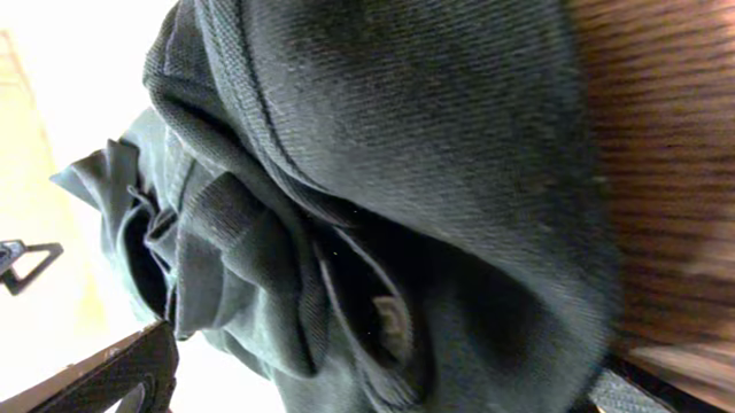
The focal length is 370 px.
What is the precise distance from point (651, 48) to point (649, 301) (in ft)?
0.164

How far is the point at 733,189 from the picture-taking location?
6.4 centimetres

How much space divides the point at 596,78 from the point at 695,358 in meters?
0.060

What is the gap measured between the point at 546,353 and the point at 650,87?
0.190 feet

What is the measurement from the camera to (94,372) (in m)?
0.066

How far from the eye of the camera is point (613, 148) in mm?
75

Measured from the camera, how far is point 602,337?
7.3 centimetres

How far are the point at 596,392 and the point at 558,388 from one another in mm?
11

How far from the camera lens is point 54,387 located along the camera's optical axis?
0.061 m

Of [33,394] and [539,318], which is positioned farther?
[539,318]

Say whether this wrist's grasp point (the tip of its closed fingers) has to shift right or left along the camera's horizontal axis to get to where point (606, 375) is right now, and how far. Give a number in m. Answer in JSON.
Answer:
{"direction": "right", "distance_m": 0.046}

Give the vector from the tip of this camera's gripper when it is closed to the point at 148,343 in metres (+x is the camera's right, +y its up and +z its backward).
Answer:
(-0.048, 0.004, 0.013)

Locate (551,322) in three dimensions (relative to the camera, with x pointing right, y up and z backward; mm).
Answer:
(41, -25, -80)

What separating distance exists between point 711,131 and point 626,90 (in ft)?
0.050

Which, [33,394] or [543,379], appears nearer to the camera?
[33,394]

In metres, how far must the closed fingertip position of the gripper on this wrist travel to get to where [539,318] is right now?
0.042

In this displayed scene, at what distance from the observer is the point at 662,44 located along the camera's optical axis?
6.6 centimetres

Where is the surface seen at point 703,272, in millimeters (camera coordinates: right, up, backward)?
(64, -13, -70)

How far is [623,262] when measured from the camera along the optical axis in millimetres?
79

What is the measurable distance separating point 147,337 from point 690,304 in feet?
0.370

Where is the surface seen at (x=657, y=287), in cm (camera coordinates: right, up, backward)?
(6.0, -1.7, -7.5)

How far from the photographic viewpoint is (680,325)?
2.94 inches

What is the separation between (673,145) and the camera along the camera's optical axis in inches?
2.68
